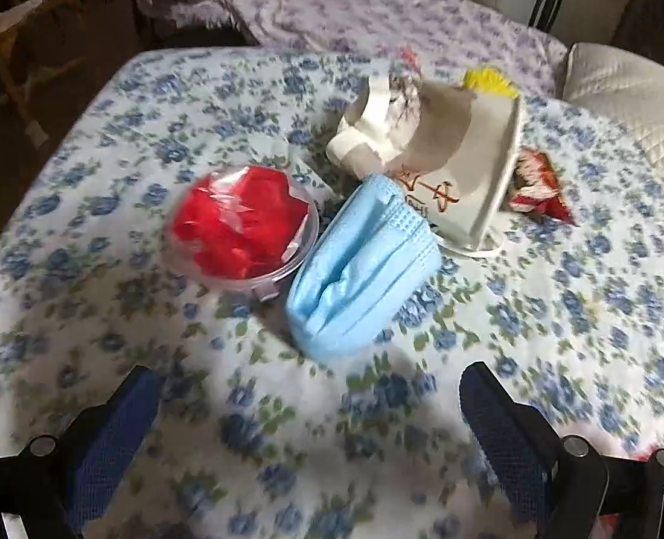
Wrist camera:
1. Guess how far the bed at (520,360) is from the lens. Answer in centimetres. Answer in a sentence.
From the viewpoint of this photo, the bed at (520,360) is 14.2 cm away.
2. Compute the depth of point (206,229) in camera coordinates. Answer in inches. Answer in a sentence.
The z-distance from the camera to point (206,229) is 5.1 in.
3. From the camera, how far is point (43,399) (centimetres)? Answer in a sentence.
The distance between the lens and point (43,399) is 11.3 cm.
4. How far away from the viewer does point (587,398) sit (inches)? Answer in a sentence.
From the lens, point (587,398) is about 5.3 in away.
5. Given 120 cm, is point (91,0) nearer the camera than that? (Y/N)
N
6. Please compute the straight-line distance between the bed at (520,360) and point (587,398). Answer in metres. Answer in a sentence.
Taking depth into account, the bed at (520,360) and point (587,398) are 0.043 m apart.
